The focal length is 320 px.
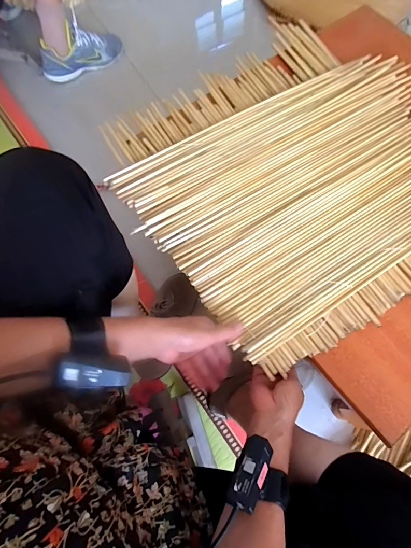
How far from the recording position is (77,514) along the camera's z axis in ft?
0.724

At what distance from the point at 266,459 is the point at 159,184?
46.5 centimetres

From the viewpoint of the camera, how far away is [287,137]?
0.624m

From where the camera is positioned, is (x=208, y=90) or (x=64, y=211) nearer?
(x=64, y=211)

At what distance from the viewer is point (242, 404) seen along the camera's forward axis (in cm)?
58.5

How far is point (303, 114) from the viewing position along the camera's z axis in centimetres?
64.0

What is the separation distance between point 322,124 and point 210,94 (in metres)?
0.244

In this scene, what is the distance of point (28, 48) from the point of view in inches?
42.77

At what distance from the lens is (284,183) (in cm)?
58.2

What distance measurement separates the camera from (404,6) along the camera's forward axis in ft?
3.644

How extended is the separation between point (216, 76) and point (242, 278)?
478 mm

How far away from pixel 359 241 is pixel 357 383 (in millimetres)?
236

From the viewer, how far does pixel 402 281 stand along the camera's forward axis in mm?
498

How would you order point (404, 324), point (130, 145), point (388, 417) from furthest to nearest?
point (130, 145) → point (404, 324) → point (388, 417)

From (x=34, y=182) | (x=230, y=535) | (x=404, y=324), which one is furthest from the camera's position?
(x=404, y=324)

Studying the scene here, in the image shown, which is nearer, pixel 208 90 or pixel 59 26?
pixel 208 90

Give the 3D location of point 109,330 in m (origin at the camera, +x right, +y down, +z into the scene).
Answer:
(-0.109, 0.067, 0.382)

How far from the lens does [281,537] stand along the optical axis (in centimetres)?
30.8

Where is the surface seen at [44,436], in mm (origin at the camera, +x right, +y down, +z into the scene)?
(-142, 147, 295)

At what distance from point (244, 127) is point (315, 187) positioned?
7.43 inches

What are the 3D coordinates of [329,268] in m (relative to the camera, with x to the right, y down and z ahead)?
(0.207, -0.007, 0.513)

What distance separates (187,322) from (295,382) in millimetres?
187

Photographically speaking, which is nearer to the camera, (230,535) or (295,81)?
(230,535)
